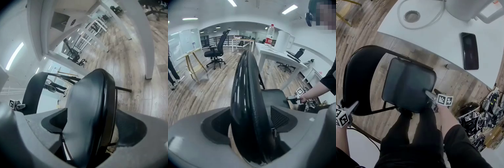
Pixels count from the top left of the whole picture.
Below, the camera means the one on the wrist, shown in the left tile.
Find the depth of the point at (123, 66). Use metres.

0.44 m

Which is the closer of the two, the point at (135, 73) or the point at (89, 95)?

the point at (89, 95)

Is the point at (47, 105) less than 1 m away from where the picture was taken? (Y/N)

N

Camera-to-point at (50, 88) range, in metres?

2.09 m

Can you tell how far the point at (55, 64) is from the camera, in metres?

4.97 m

